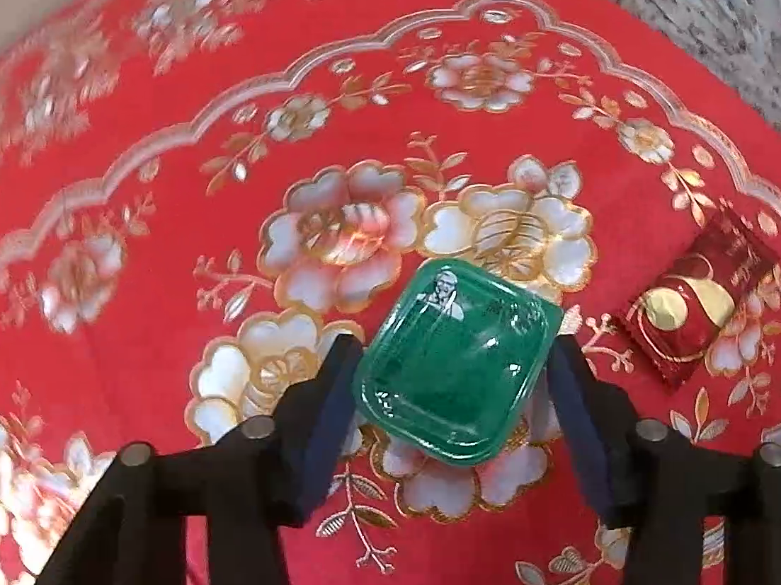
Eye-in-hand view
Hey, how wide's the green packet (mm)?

around 43 mm

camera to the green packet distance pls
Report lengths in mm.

around 108 mm

